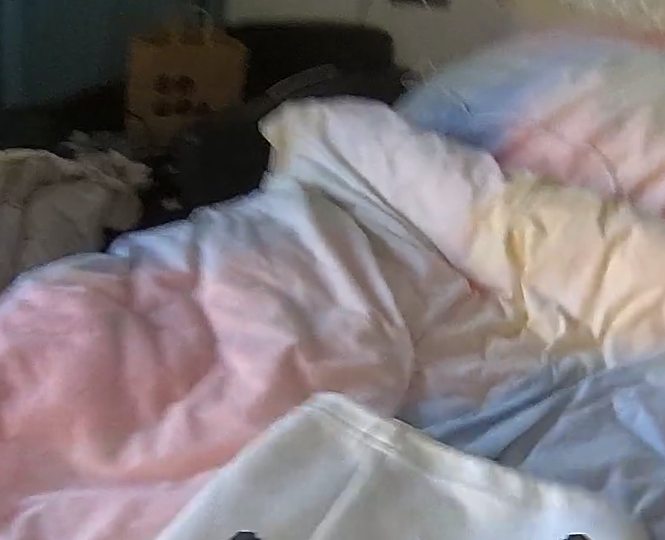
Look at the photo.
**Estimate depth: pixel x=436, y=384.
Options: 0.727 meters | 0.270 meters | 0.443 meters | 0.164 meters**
0.443 meters

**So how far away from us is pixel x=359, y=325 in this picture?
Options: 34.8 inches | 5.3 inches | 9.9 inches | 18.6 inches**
18.6 inches

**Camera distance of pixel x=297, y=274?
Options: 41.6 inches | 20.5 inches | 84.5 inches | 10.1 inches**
20.5 inches

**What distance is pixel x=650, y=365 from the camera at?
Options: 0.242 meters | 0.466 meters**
0.466 meters

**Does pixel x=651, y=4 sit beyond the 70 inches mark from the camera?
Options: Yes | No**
No

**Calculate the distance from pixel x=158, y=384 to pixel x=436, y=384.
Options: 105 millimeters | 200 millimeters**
200 millimeters

